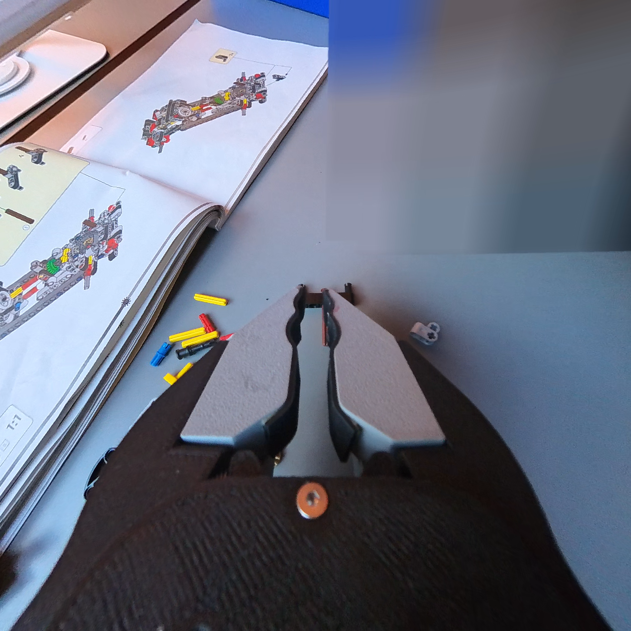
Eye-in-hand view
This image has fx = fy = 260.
Is the surface at 142,73 nearer than 50 centimeters to the camera or not? True or false? -> True.
is the camera less than 6 centimeters away from the surface at 74,520
True or false? -> False.
How far is the surface at 512,617 from where the picture was taken (centimeters)? Round it. Reply in plain English. -> It's 4 centimeters away.
Find the difference in distance from the camera, the surface at 295,280 versus the surface at 486,479. Measure in centimeters. Round it. Reply in plain English. -> Close to 13 centimeters.
Depth estimate for the surface at 76,85, please. Measure in centimeters. Round it. Reply in plain English. -> It's roughly 30 centimeters from the lens.
Tell me the distance from the viewpoint to the surface at 109,76. Measure in centimeters. Round it. Reply in plain English. -> Roughly 31 centimeters from the viewpoint.
